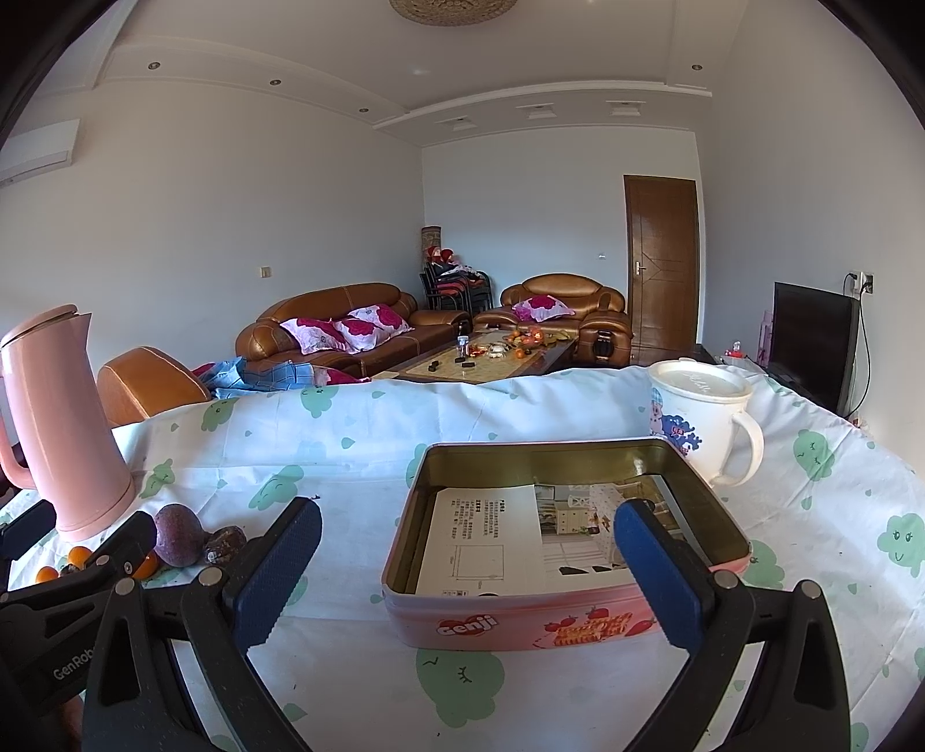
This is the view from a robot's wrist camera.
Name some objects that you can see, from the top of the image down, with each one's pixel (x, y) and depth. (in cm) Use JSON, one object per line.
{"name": "brown wooden door", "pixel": [662, 213], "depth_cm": 328.9}
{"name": "pink and white pillow", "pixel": [540, 308], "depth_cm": 336.6}
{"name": "pink and white pillow", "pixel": [382, 316], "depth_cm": 299.6}
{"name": "brown leather sofa", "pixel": [602, 327], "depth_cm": 303.1}
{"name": "pink and white pillow", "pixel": [311, 335], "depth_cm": 224.7}
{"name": "pink and white pillow", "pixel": [359, 335], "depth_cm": 256.6}
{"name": "brown leather sofa", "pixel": [264, 343], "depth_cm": 219.5}
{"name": "wooden coffee table", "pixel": [551, 357], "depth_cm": 195.0}
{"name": "pink and white pillow", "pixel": [322, 376], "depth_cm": 150.6}
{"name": "white mug", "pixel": [698, 407], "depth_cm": 22.8}
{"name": "white paper card", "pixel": [480, 541], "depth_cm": 23.4}
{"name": "pink rectangular tin box", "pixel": [598, 604], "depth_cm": 13.6}

